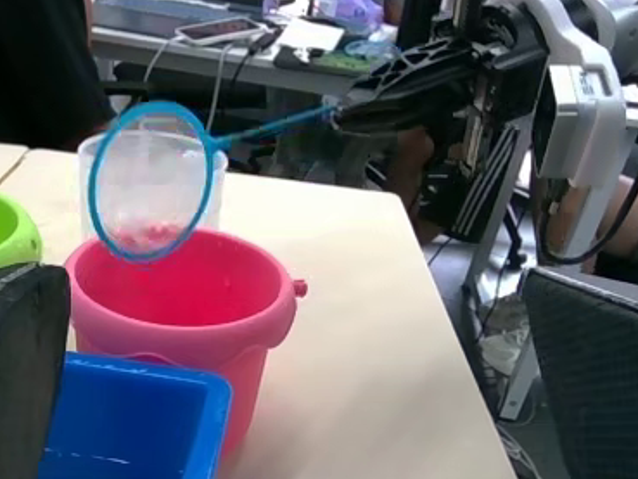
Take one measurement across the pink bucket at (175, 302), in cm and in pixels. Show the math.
True size: about 10.2 cm
Opposite edges: (91, 242), (263, 365)
Size in the image = sqrt((263 - 91)^2 + (365 - 242)^2) = 211 px
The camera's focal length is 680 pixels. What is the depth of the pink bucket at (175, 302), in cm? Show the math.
Distance = focal length * true size / size in the image = 680 * 10.2 / 211 = 32.9 cm
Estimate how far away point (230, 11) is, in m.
1.382
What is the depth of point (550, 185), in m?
0.326
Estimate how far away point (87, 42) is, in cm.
97.0
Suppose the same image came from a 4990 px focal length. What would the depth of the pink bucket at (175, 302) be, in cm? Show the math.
Distance = focal length * true size / size in the image = 4990 * 10.2 / 211 = 241.2 cm
